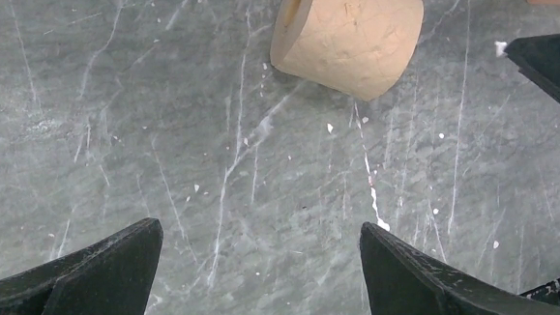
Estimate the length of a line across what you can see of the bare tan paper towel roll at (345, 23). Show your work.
Actual size ≈ 13.7 cm
Edge pixels: (283, 1), (414, 47)
Apparent size = √((414 − 283)² + (47 − 1)²) = 139 px
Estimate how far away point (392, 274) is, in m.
0.11
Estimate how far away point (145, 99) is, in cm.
34.5
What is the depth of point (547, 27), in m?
0.56
